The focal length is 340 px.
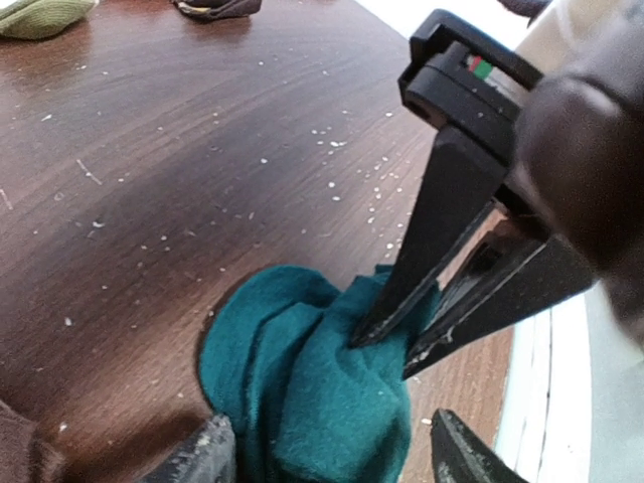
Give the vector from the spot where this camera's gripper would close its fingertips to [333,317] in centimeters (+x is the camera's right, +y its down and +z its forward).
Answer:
(0.0, -2.8, 2.8)

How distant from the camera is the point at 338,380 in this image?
0.093 meters

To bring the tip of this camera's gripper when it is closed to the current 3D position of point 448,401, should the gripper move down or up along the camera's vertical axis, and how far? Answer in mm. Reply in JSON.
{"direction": "down", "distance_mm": 24}

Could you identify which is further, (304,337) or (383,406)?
(304,337)

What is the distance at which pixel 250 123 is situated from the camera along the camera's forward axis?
7.16 inches

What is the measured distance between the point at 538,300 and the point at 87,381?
13.5cm

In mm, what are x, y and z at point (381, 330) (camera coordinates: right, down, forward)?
(16, 25, 103)

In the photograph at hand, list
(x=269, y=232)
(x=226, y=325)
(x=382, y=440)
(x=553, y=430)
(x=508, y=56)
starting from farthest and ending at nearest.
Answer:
(x=553, y=430) > (x=269, y=232) > (x=226, y=325) > (x=382, y=440) > (x=508, y=56)

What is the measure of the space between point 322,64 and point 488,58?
0.245 m

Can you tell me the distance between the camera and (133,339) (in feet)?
0.318

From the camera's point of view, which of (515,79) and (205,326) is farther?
(205,326)

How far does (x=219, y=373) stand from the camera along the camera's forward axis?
104 mm

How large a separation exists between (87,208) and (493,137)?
0.456 feet

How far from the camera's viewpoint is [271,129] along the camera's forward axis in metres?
0.188

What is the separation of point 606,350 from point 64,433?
0.496 metres

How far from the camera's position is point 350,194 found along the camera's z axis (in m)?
0.195

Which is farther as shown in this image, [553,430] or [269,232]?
[553,430]

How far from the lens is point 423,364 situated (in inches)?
4.06

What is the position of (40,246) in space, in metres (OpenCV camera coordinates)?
(-0.105, -0.002, 0.091)

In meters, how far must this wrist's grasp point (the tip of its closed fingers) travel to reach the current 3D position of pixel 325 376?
0.016

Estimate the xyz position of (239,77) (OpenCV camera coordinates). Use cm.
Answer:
(-6.1, -11.6, 20.1)

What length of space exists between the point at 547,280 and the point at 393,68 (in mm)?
383

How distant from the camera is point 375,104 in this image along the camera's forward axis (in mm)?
285

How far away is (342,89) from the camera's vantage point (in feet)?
0.877

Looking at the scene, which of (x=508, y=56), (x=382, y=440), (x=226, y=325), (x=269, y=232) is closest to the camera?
(x=508, y=56)

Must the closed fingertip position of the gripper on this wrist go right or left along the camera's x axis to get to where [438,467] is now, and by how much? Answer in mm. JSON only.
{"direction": "right", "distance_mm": 30}

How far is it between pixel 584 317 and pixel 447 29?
383 mm
